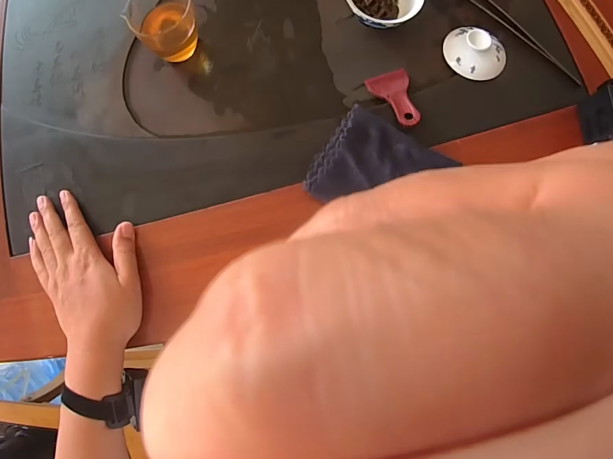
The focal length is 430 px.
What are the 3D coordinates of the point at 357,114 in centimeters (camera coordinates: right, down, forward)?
(5.2, -11.8, 42.6)

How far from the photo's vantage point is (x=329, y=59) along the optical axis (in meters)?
0.455

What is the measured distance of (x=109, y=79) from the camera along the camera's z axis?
1.461ft

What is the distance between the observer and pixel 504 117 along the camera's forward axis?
41.4 cm

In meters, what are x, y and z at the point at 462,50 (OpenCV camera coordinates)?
(0.180, -0.200, 0.431)

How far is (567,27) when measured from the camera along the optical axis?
0.444 m

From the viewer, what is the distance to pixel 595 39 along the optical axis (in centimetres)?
42.8

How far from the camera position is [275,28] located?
1.489ft

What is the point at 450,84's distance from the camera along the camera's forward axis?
442 mm

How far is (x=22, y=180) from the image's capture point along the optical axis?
0.431 meters

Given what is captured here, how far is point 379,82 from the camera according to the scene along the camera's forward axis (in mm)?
445
